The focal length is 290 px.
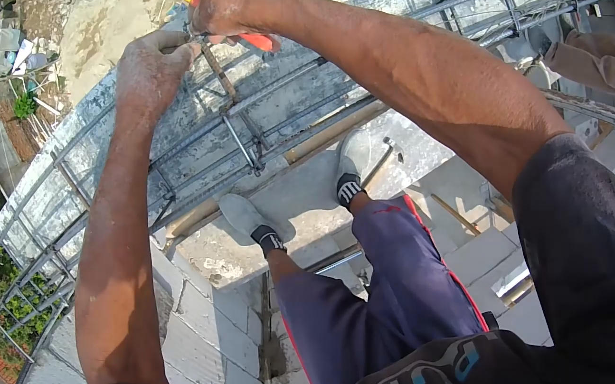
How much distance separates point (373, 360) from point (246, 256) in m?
0.72

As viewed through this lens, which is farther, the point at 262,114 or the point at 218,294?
the point at 218,294

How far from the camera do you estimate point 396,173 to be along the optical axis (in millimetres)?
1039

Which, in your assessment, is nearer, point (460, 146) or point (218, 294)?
point (460, 146)

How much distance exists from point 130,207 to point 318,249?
1015 mm

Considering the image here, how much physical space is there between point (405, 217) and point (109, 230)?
0.59 meters

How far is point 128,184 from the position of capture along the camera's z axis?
0.710 ft

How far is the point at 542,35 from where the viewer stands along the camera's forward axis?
795 millimetres

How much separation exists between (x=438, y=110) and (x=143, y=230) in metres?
0.26

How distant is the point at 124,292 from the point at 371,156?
35.25 inches

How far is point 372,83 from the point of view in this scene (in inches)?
7.96

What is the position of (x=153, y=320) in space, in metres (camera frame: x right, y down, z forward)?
(-0.139, 0.118, 0.221)

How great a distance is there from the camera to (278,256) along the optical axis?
35.31 inches

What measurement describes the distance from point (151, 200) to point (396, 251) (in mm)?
459

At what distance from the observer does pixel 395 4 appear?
0.35 meters

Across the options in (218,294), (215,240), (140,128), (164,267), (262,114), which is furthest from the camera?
(218,294)

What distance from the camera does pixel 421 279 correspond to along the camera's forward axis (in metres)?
0.50

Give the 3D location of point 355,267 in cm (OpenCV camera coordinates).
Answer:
(21.2, 33.4, 125.7)

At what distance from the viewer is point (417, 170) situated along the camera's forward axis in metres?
1.04

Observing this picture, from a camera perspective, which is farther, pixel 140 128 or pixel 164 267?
pixel 164 267

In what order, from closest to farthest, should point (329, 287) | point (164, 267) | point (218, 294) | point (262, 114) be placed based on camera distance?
point (262, 114) < point (329, 287) < point (164, 267) < point (218, 294)

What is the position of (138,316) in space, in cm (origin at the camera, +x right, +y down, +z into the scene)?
(-13.9, 10.4, 19.7)

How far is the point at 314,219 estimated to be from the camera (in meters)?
1.08
